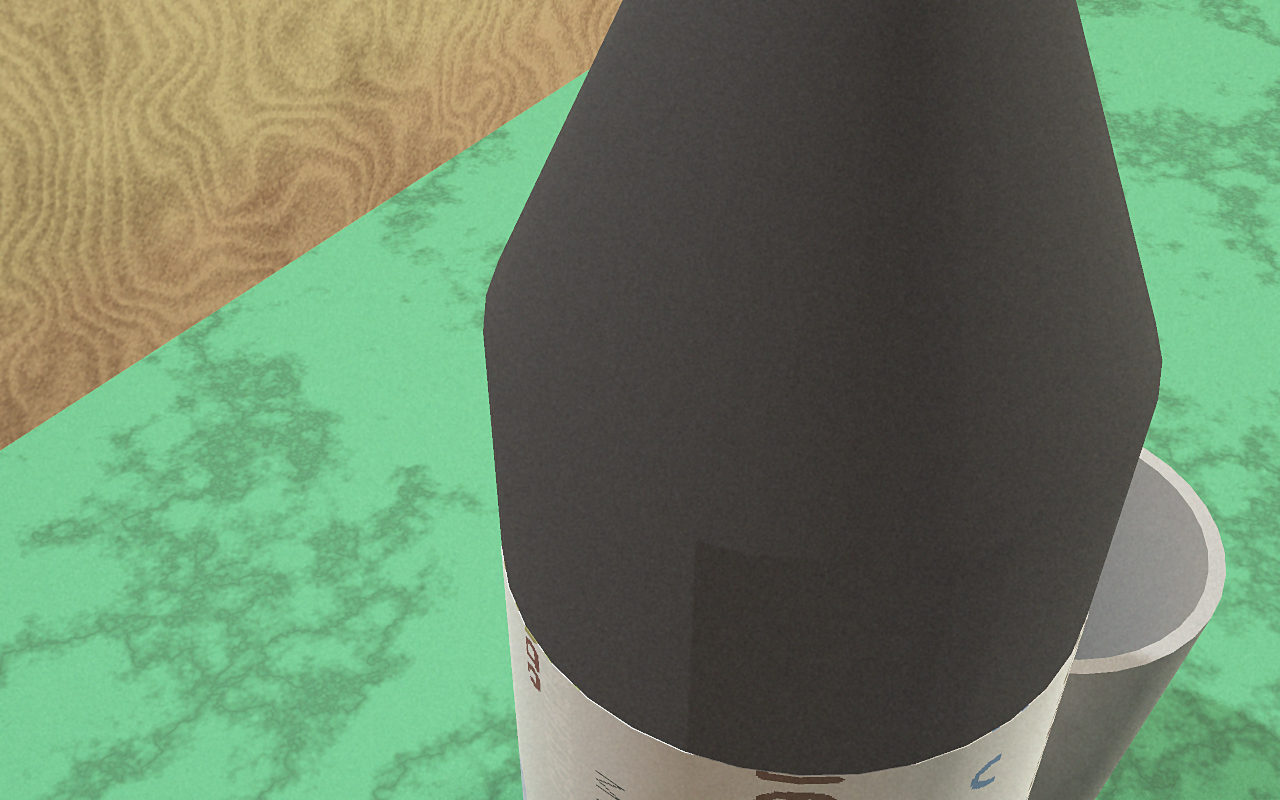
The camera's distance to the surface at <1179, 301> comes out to 18 inches.
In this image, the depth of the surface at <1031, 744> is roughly 7 inches.
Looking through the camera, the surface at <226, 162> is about 19 inches away.
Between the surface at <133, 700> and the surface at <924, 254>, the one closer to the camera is the surface at <924, 254>.
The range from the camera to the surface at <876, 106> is 5 inches.
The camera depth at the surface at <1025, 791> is 8 inches.
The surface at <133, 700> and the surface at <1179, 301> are 13 inches apart.
